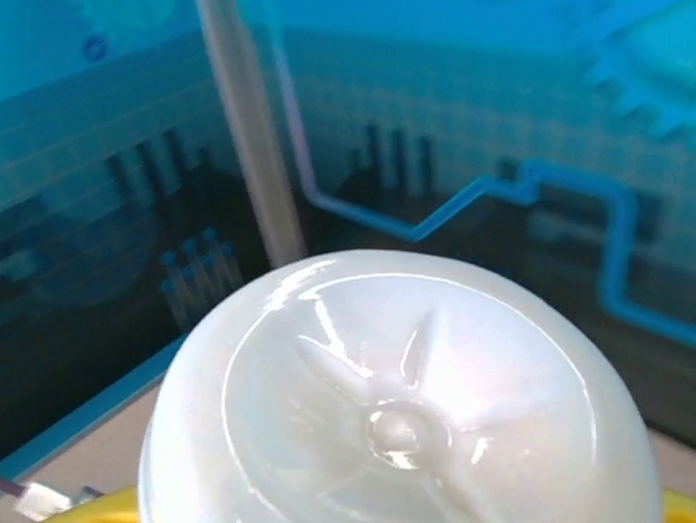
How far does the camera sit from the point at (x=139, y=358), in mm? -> Approximately 879 mm
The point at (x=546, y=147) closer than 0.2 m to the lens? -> Nope
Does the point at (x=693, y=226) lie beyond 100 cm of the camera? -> Nope
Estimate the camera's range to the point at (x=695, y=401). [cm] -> Approximately 57.7 cm
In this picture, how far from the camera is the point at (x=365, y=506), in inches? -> Approximately 2.5 in
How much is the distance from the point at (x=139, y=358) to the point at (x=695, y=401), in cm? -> Approximately 73.8 cm
